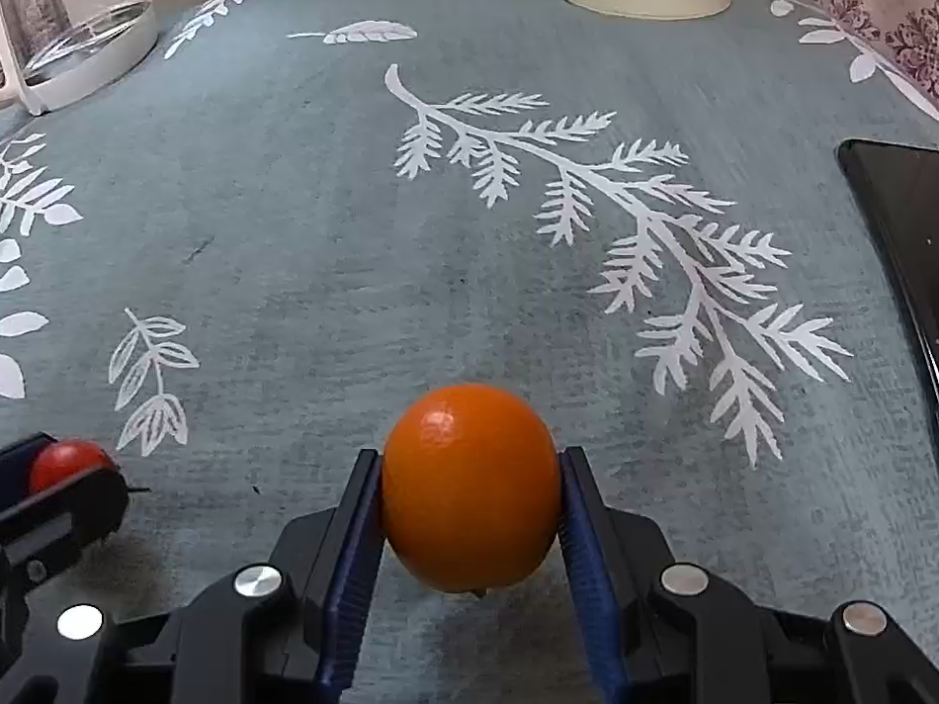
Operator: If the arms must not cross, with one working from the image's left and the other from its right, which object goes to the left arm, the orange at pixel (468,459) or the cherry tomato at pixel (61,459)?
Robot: the cherry tomato
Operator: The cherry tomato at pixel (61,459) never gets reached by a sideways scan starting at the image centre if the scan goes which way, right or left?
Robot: right
